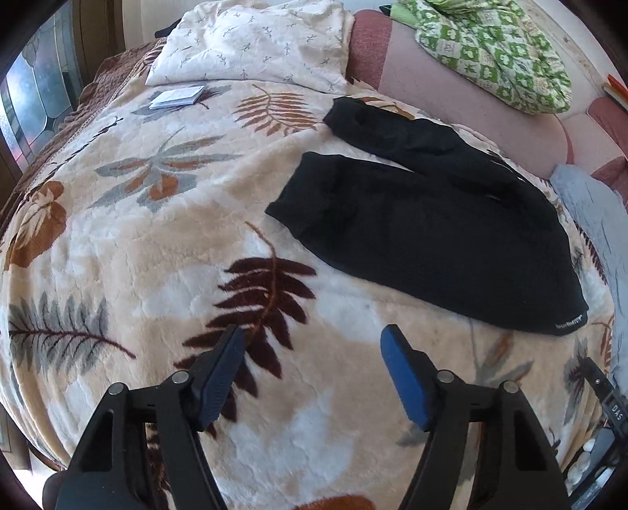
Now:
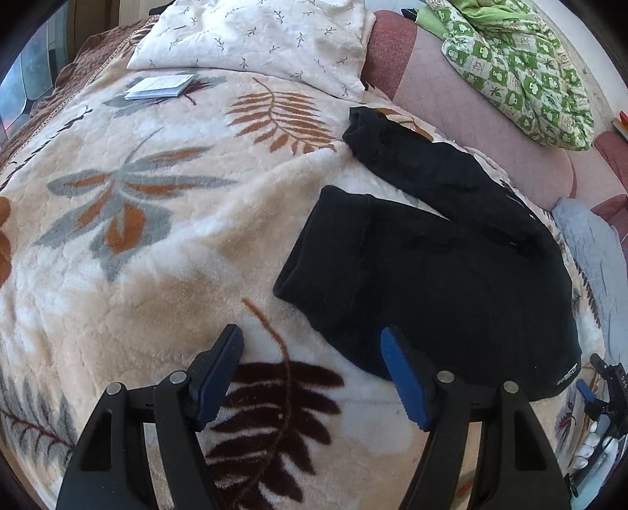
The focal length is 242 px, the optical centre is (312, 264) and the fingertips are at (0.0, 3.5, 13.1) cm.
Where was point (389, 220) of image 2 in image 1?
[356, 171]
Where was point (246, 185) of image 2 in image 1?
[249, 156]
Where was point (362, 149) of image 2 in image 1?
[339, 127]
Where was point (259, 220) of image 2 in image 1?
[257, 174]
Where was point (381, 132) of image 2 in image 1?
[356, 113]
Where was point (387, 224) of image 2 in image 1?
[355, 173]
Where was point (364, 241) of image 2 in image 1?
[335, 184]
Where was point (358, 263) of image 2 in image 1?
[328, 196]
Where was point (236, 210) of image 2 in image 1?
[240, 168]
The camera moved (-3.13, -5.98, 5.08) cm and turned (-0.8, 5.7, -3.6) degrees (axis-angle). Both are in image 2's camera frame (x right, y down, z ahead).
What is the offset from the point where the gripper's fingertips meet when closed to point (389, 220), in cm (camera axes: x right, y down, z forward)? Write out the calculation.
In image 1: (356, 171)
Lens distortion: small
Without the rotation = (356, 171) rotated by (0.8, -5.7, 3.6) degrees = (337, 171)
Parallax in x = 337 - 389 = -52 px
Pixels from centre = 337 - 312 = 25 px
Depth = (focal length * move right - pixels from centre * move ahead) / parallax = (242 * (-3.13) - 25 * 5.08) / (-52) = (-757.46 - 127) / (-52) = -884.46 / (-52) = 17.0 cm
Right of the camera ~ 5.6 cm
Down from the camera ~ -3.2 cm
Offset = (right, down, depth) - fingertips = (5.6, -3.2, 17.0) - (0.0, 3.5, 13.1) = (5.6, -6.7, 3.9) cm
Between the fingers? no
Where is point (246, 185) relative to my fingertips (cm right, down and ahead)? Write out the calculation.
In image 1: (249, 156)
Lens distortion: too large to triangulate
Depth by eye ~ 16.0 cm
Right of the camera ~ -4.7 cm
Down from the camera ~ -5.6 cm
Offset = (right, down, depth) - fingertips = (-4.7, -5.6, 16.0) - (0.0, 3.5, 13.1) = (-4.7, -9.1, 2.9) cm
Between the fingers? no
